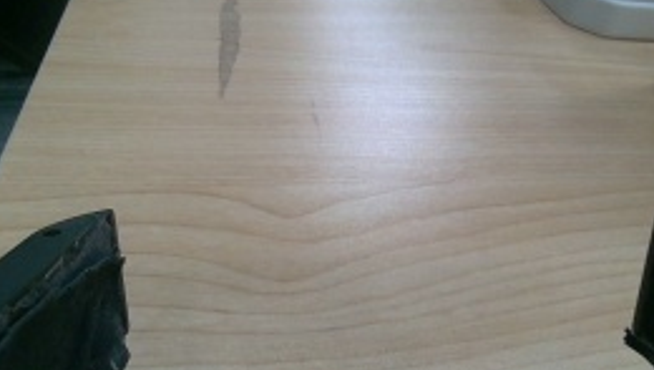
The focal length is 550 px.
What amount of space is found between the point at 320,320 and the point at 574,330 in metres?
0.07

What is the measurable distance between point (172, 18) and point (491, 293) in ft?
0.61

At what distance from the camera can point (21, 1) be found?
1.29 m

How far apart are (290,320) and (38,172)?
0.09 m

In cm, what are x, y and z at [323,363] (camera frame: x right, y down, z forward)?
(-0.1, 4.2, 12.7)

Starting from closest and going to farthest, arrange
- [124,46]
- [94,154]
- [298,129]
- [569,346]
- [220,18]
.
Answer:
[569,346] < [94,154] < [298,129] < [124,46] < [220,18]

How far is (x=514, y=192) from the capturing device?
0.604 feet

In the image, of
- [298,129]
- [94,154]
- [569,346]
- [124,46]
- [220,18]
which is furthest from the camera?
[220,18]

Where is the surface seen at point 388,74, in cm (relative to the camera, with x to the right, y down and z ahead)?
(2.6, -4.7, 23.5)

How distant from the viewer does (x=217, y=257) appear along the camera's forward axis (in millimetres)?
148

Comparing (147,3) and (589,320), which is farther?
(147,3)

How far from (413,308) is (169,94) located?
0.399ft

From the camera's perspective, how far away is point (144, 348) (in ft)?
0.41

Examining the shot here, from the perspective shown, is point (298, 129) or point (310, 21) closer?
point (298, 129)

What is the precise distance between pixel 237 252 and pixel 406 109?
0.10 meters

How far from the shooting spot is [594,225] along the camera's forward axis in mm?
176

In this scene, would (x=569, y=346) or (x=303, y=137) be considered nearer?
(x=569, y=346)

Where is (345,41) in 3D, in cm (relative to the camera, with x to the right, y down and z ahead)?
(0.8, -6.5, 25.3)

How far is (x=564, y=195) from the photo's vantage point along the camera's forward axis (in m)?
0.19

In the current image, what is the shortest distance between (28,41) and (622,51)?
1402 mm

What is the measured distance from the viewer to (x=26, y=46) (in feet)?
4.39

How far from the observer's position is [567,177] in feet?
0.64

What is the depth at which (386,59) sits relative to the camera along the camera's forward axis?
0.24 m
